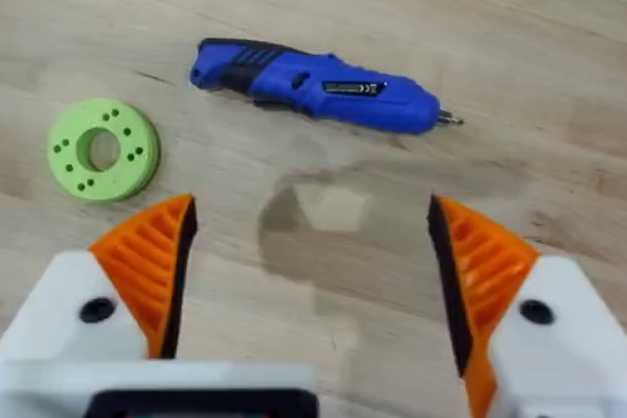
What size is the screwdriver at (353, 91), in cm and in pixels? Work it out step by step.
True size ≈ 20.2 cm
Edges: (196, 60), (441, 109)
Size in the image = √((441 - 196)² + (109 - 60)²) = 250 px
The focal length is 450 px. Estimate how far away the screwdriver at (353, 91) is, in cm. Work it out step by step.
Distance = focal length · true size / size in the image = 450 · 20.2 / 250 = 36.4 cm
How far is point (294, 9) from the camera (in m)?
0.40
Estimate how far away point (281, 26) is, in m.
0.40
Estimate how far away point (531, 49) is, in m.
0.40
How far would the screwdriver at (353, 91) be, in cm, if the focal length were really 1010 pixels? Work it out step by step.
Distance = focal length · true size / size in the image = 1010 · 20.2 / 250 = 81.6 cm
